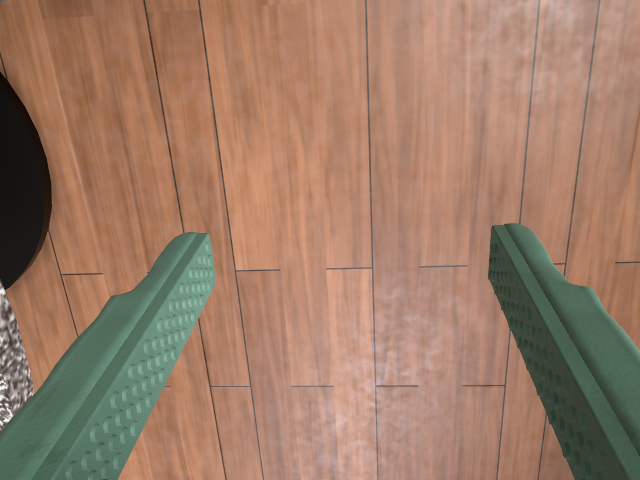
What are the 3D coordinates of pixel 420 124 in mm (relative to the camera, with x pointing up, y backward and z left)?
(287, -1414, -250)

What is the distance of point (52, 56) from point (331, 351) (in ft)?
3.595

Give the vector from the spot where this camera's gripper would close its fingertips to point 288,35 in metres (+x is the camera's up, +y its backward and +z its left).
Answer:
(0.490, -1.182, 0.083)

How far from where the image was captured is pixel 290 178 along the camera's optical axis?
4.906 feet

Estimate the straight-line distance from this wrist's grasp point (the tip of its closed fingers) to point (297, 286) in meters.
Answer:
1.466

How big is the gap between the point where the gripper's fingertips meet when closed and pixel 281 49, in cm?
128.6

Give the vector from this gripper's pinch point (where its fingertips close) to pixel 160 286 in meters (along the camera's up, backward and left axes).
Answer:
(-0.007, 0.031, 0.047)

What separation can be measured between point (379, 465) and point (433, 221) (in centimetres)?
88.1

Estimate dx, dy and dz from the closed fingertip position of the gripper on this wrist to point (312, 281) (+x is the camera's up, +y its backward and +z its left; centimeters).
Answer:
(-11.4, -144.9, 3.0)

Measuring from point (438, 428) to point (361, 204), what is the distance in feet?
2.608

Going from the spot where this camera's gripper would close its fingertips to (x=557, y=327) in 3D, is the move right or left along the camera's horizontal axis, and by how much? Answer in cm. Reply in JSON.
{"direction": "right", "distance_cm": 3.8}

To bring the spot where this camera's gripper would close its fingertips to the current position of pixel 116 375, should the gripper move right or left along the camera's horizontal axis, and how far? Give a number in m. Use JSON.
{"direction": "left", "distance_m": 0.046}

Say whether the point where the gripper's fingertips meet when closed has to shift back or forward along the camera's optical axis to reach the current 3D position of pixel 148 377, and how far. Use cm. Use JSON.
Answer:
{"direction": "back", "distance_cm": 5.0}

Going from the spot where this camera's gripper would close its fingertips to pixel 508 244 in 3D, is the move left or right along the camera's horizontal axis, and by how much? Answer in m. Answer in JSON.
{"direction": "right", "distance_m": 0.041}

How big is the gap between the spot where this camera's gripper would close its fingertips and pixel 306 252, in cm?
141.4

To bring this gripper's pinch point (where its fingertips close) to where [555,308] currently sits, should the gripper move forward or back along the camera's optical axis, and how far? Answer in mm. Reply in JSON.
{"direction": "back", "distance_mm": 51}

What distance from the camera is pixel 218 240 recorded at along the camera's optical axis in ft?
5.199

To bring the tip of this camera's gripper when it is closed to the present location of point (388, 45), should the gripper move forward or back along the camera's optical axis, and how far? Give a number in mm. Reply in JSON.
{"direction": "forward", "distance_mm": 1175}

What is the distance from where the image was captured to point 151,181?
60.10 inches

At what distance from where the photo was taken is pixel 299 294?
163.7 centimetres
